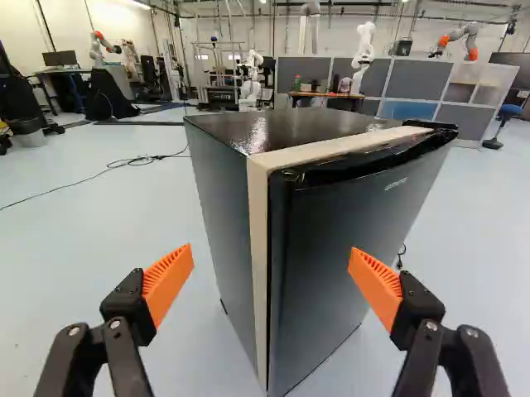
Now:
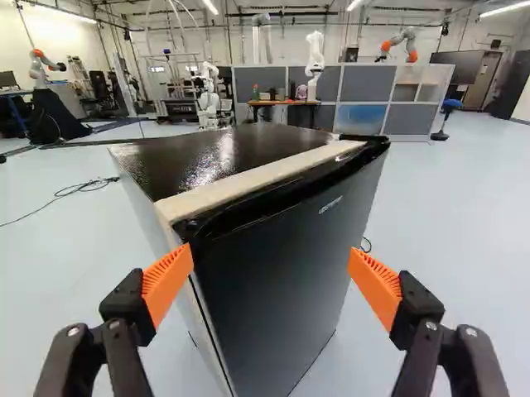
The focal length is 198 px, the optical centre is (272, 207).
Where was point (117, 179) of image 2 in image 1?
[162, 157]
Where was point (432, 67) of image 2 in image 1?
[493, 67]
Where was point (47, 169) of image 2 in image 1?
[101, 143]
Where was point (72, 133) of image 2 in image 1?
[123, 113]
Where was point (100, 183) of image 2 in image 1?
[147, 159]
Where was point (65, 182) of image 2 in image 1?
[115, 156]
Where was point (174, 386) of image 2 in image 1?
[205, 345]
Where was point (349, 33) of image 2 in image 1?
[401, 26]
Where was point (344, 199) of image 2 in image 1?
[408, 182]
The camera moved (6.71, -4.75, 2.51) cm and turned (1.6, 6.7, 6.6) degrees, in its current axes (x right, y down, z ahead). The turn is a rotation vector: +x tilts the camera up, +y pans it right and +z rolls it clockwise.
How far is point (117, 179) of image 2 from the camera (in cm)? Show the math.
Same point in image 1: (162, 157)
Lens distortion: small
Without the rotation = (162, 157) rotated by (-1.6, -6.7, -6.6) degrees = (125, 174)
Parallax in x = 125 - 117 = 8 px, too small to triangulate
Estimated depth: about 231.3 cm
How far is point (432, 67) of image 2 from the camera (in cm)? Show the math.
Same point in image 1: (493, 67)
Lens distortion: too large to triangulate
Estimated depth: about 309.7 cm
